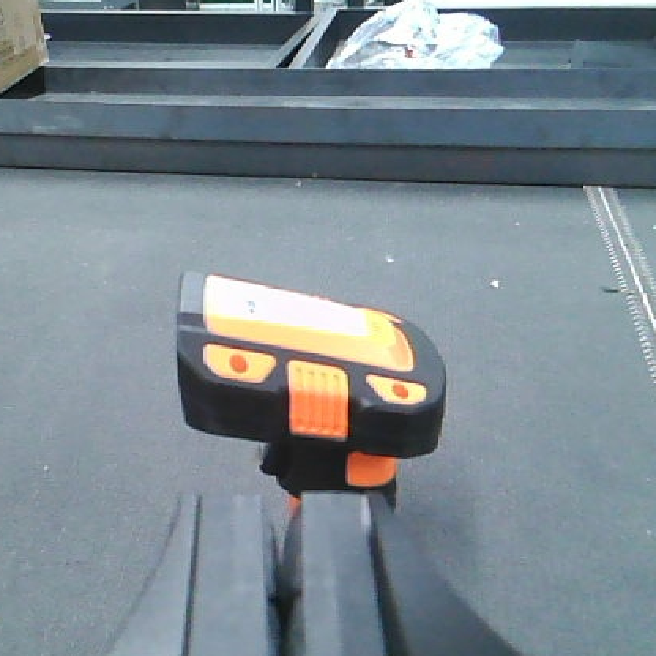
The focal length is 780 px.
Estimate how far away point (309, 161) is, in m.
0.841
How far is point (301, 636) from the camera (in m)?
0.085
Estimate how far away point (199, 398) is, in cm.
26.4
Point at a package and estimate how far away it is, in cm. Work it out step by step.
Location: (404, 37)
Edges: (354, 33), (497, 33)
Size in pixels = 497 − 354 = 143 px
Actual size ≈ 28.0 cm
Depth = focal length × actual size ÷ size in pixels = 780 × 28.0 ÷ 143 = 152.7 cm
